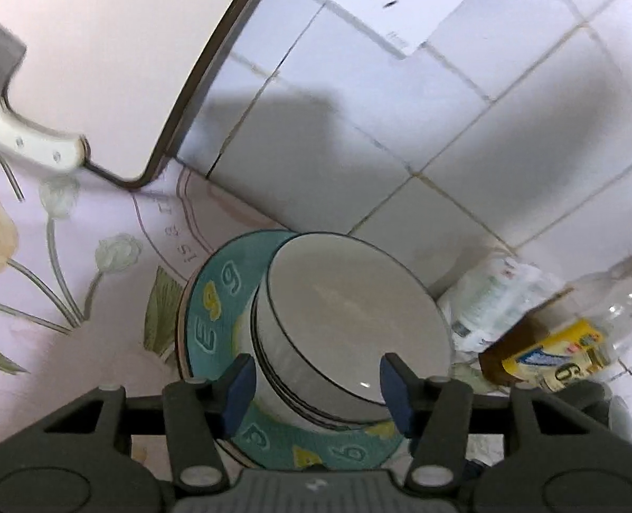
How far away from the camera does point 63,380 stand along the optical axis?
20.9cm

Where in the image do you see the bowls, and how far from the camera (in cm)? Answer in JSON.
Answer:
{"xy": [352, 314], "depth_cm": 21.0}

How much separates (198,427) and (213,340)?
19.1 centimetres

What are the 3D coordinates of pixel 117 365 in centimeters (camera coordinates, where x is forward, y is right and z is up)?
(23.8, -13.5, -7.3)

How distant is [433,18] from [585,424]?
26.5 centimetres

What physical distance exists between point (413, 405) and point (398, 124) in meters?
0.262

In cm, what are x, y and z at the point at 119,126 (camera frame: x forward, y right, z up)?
(27.2, -15.3, 10.3)

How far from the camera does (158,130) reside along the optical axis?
276mm

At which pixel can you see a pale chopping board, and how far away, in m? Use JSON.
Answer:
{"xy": [98, 50], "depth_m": 0.230}

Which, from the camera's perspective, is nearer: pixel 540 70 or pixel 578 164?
pixel 540 70

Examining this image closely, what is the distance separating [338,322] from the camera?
202 mm

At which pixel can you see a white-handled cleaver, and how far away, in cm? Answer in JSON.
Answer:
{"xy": [29, 139], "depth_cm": 25.2}

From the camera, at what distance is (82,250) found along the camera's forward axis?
261 millimetres

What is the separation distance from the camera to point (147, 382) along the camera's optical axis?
245mm

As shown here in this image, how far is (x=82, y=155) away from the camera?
0.276m

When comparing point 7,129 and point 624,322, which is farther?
point 624,322

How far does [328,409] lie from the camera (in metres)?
0.189

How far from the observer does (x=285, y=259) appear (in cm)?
21.6

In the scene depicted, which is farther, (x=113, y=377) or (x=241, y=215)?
(x=241, y=215)

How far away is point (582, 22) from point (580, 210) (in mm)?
194
